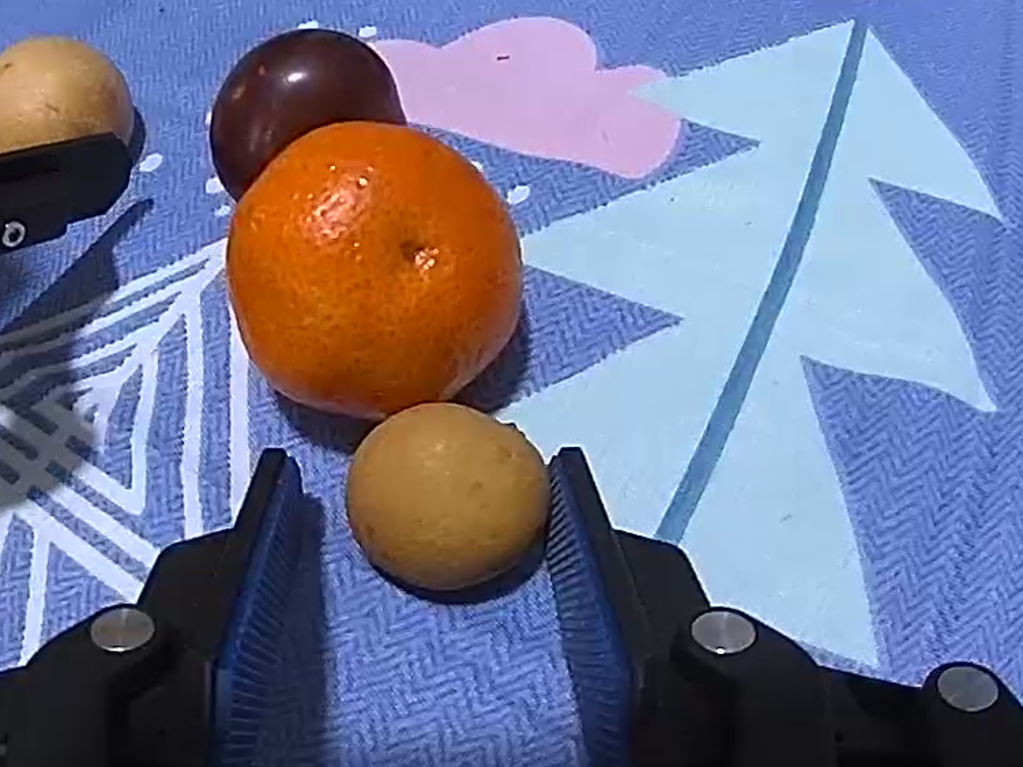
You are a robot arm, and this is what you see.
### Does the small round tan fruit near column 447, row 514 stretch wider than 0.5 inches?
yep

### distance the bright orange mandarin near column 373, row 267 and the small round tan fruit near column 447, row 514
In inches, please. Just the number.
1.4

